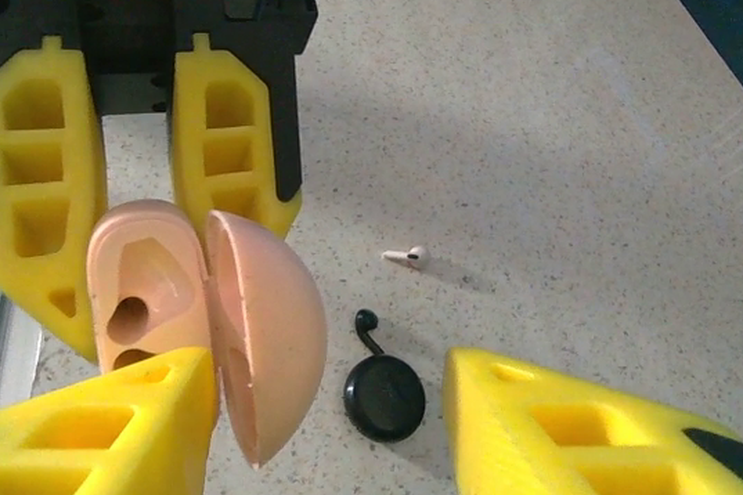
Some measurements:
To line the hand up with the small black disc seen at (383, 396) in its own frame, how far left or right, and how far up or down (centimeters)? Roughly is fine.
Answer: 3 centimeters to the right, 18 centimeters down
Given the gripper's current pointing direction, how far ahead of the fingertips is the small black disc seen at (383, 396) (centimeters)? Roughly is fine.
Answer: 16 centimeters
